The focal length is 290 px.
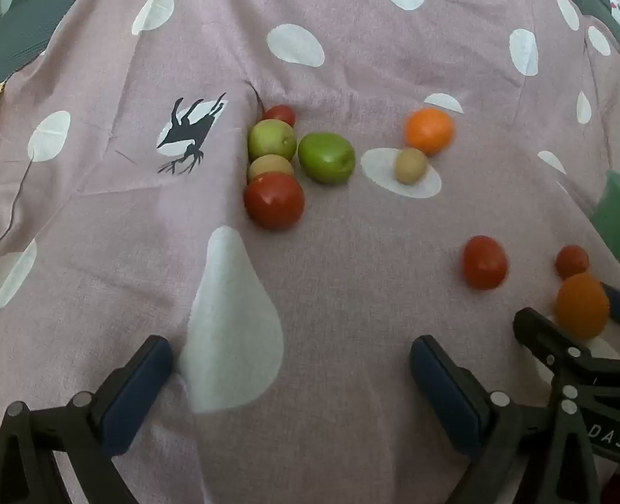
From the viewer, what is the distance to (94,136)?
0.659 feet

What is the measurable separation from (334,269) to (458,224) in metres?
0.101

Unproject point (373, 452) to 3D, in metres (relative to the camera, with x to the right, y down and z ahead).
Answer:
(0.022, 0.066, 0.076)

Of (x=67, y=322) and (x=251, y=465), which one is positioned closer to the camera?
(x=251, y=465)

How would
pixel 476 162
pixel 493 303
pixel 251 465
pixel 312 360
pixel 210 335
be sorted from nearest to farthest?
pixel 251 465 → pixel 210 335 → pixel 312 360 → pixel 493 303 → pixel 476 162

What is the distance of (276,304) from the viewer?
0.120 metres

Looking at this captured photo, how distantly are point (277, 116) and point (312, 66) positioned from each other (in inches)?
3.36

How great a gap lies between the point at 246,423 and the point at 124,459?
0.185 ft

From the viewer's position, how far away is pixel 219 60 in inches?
8.75

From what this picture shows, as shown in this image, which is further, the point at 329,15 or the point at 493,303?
the point at 329,15

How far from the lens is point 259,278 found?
0.417ft

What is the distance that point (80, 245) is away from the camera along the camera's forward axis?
0.132m

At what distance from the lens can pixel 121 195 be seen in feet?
0.542

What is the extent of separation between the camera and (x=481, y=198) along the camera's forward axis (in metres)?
0.201

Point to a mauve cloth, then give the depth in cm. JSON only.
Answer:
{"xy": [108, 243], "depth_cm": 13.5}

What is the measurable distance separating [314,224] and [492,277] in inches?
4.00

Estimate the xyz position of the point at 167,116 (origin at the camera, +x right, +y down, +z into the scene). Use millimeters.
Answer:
(-128, -125, 215)

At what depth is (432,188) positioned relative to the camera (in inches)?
7.85

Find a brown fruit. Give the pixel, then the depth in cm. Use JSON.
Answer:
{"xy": [270, 166], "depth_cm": 15.7}
